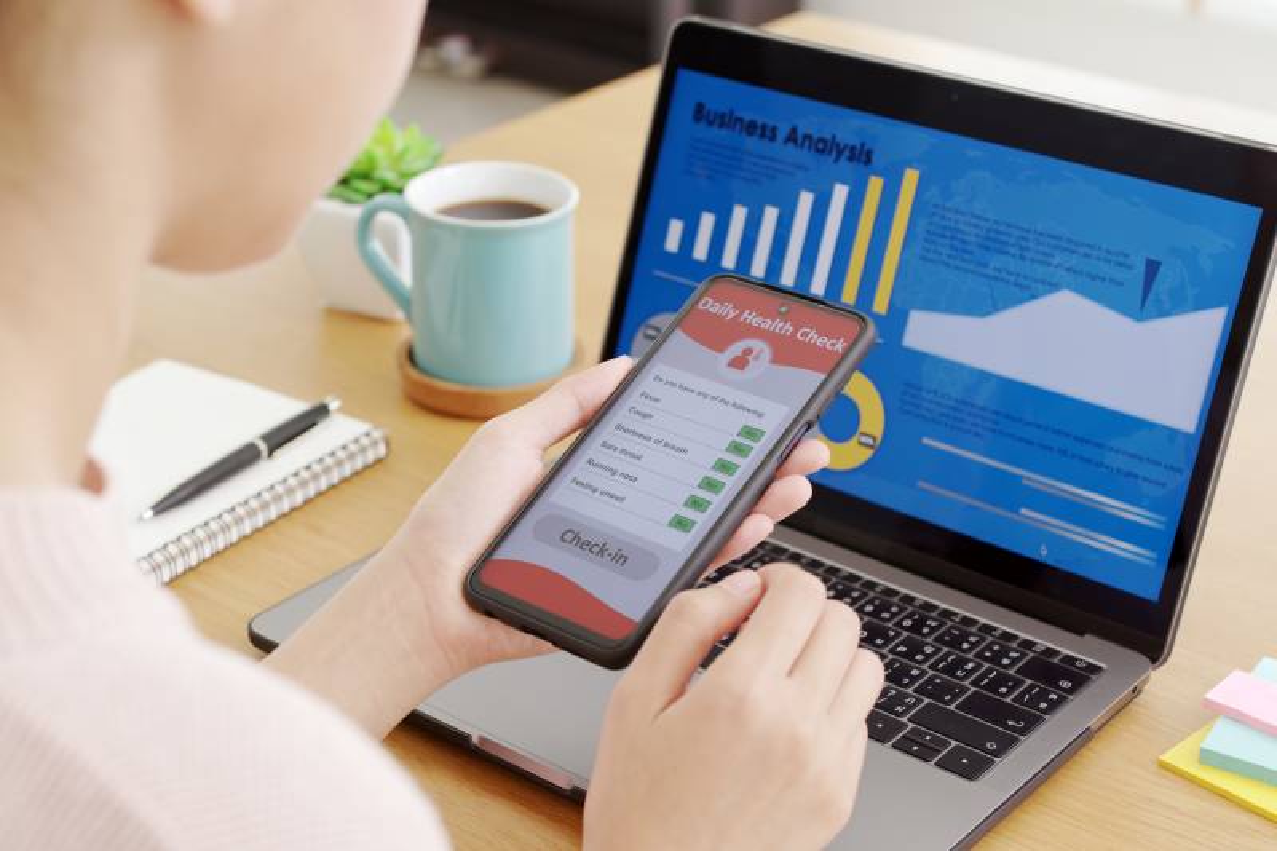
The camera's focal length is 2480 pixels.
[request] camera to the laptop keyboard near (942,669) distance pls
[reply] 1.023 m
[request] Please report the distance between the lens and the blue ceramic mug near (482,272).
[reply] 1.215 m
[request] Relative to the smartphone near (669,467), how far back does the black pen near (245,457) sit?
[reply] 0.158 m
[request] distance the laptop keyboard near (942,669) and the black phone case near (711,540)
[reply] 0.121 m
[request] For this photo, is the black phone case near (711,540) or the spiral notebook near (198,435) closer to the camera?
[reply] the black phone case
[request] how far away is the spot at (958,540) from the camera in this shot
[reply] 1.086 m
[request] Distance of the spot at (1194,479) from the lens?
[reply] 1.030 m
